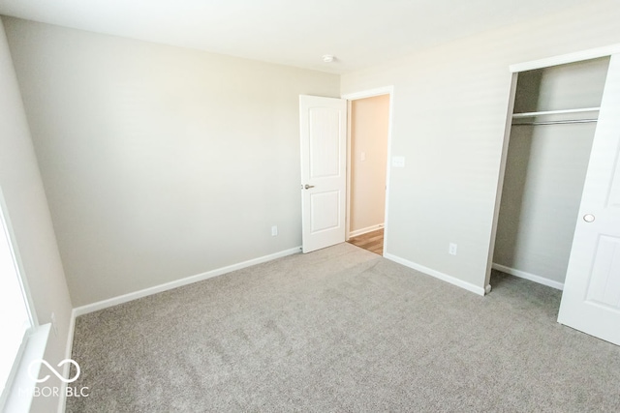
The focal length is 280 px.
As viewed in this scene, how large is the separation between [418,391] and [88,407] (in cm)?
189

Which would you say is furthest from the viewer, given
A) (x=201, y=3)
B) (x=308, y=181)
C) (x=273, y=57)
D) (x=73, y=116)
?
(x=308, y=181)

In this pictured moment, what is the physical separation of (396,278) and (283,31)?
261cm

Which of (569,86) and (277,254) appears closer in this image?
(569,86)

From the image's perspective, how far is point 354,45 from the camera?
2605 mm

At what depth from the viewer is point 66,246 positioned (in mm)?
2299

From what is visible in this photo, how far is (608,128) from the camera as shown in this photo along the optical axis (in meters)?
1.83

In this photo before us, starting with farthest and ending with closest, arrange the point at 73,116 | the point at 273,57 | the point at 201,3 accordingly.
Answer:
1. the point at 273,57
2. the point at 73,116
3. the point at 201,3

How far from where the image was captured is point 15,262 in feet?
4.39

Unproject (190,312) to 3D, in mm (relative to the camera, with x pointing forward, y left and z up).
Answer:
(2449, 1055, -939)

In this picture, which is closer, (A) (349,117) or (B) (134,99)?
(B) (134,99)

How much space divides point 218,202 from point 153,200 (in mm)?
617

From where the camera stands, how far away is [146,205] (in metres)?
2.60

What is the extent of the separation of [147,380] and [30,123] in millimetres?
2013

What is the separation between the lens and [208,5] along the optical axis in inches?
71.7

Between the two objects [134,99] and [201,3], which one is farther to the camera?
[134,99]

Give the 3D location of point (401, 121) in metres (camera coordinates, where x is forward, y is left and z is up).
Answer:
(3.12, -1.03, 0.96)

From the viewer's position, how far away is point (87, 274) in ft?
7.93

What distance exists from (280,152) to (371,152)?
1653mm

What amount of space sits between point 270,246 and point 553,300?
9.59ft

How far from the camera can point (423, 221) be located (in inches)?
122

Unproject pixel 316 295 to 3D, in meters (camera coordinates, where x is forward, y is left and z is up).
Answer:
(2.70, -0.06, -0.87)

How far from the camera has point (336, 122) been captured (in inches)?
145
